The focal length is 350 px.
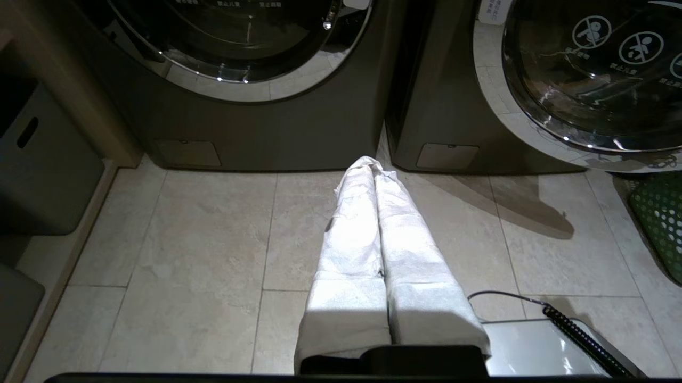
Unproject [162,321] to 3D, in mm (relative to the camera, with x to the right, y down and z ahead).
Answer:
(-442, 310, 846)

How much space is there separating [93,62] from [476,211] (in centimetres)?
105.1

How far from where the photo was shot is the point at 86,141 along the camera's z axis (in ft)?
3.050

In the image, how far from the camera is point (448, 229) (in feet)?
3.306

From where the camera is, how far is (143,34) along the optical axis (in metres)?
0.680

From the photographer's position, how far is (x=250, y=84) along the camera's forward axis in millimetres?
780

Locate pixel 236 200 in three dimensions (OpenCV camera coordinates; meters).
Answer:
(-0.316, 0.012, 1.039)

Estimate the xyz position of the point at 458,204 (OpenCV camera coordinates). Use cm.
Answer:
(35.5, 2.5, 105.4)

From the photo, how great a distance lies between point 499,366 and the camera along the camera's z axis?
1.931ft

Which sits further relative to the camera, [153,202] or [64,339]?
[153,202]

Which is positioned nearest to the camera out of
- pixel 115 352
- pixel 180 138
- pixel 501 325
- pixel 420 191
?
pixel 501 325

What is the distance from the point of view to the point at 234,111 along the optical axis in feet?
2.813

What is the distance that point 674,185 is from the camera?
3.196 ft

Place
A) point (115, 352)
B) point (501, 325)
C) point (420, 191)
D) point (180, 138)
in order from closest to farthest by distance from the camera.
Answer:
point (501, 325) < point (115, 352) < point (180, 138) < point (420, 191)

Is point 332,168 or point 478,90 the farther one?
point 332,168

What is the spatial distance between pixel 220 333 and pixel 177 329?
0.352ft

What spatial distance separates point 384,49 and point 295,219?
1.719 ft

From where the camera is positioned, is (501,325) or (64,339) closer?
(501,325)

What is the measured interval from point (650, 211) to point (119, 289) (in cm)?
149.1

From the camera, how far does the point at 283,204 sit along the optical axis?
40.89 inches

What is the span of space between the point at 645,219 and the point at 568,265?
293mm

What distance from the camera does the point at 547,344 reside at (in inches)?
24.01

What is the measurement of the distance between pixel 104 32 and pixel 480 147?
94.1 centimetres
